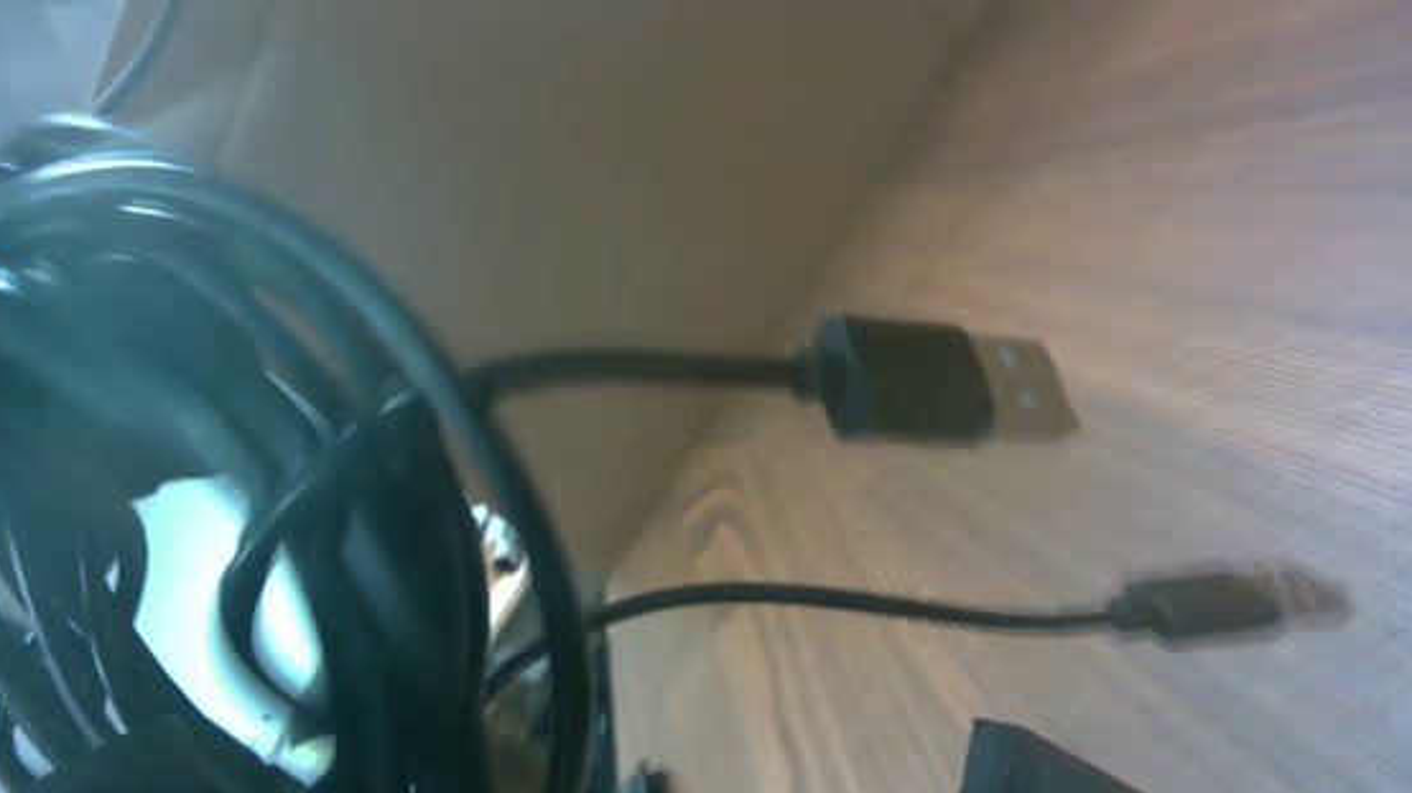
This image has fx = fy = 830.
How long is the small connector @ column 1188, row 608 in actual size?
I'd guess 5.1 cm.
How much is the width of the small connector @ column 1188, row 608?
Just about 2.2 cm.
